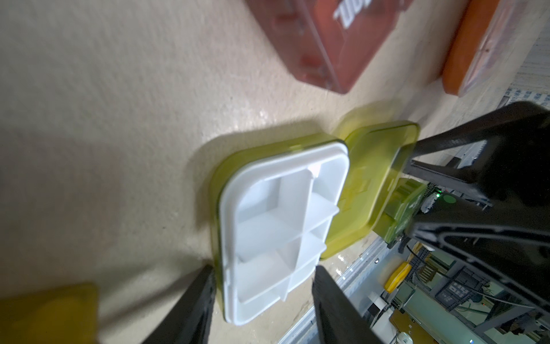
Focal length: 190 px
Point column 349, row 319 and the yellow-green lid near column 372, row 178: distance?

9.6 cm

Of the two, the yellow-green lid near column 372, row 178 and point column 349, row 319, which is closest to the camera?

point column 349, row 319

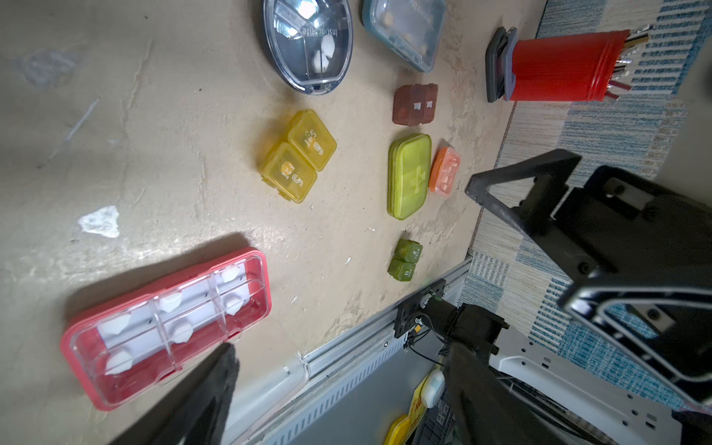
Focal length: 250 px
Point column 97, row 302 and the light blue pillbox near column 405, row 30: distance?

29.1 cm

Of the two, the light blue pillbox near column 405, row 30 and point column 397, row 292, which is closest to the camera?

the light blue pillbox near column 405, row 30

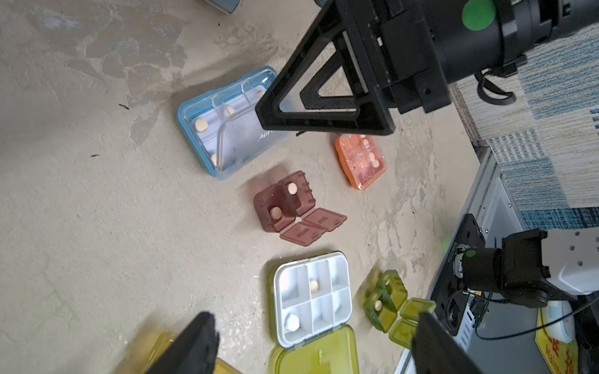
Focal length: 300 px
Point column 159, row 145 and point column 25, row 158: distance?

7.7 cm

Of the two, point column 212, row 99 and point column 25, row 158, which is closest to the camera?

point column 25, row 158

